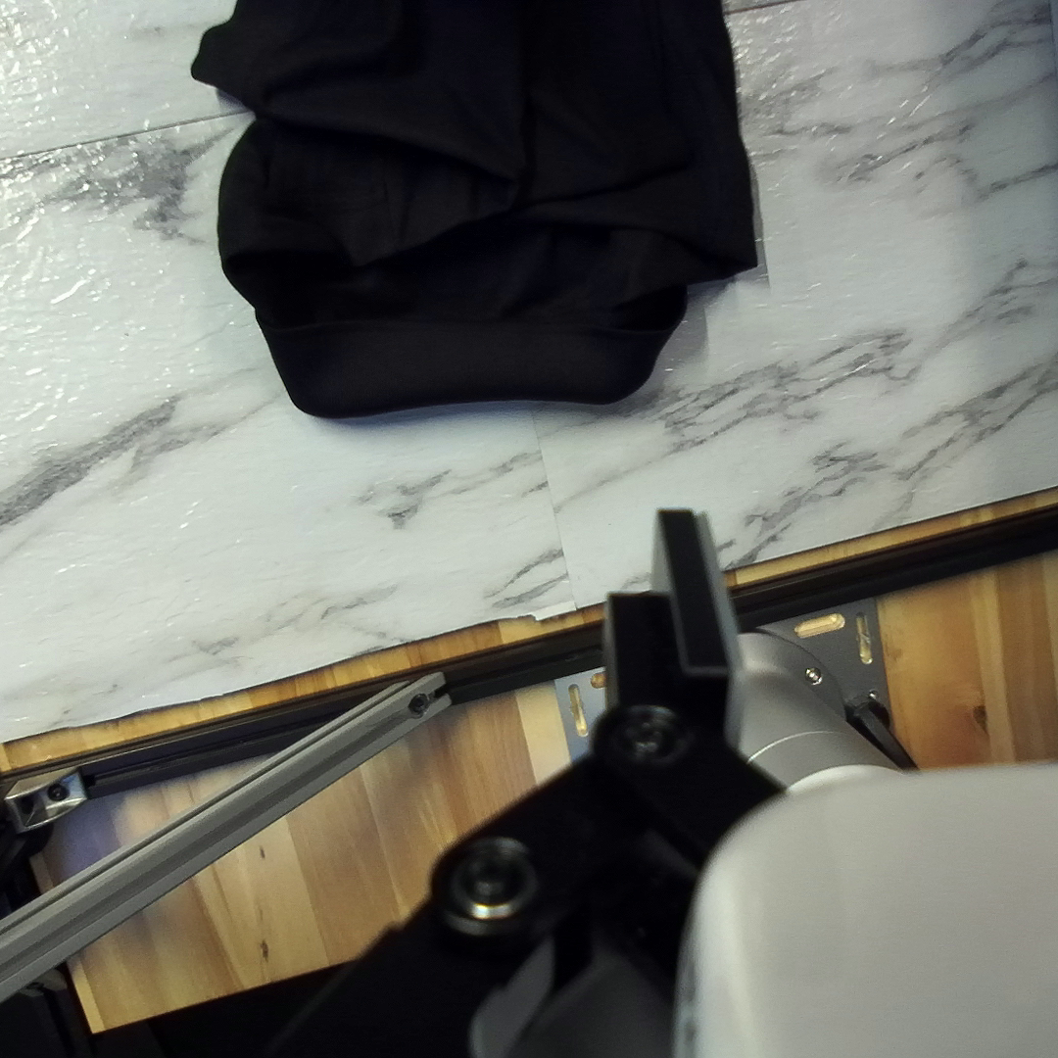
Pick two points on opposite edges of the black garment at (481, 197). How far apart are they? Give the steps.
Actual size ~ 25.1 cm
Opposite edges: (219, 212), (749, 183)
Size in the image = sqrt((749 - 219)**2 + (212 - 183)**2) = 531 px
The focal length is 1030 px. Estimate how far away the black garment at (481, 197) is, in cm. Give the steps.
Depth = focal length * actual size / size in the image = 1030 * 25.1 / 531 = 48.7 cm
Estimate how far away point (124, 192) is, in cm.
48.1
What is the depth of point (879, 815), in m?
0.074
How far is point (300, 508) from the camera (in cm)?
52.2
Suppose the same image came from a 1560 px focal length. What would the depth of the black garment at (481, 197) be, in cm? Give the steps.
Depth = focal length * actual size / size in the image = 1560 * 25.1 / 531 = 73.7 cm
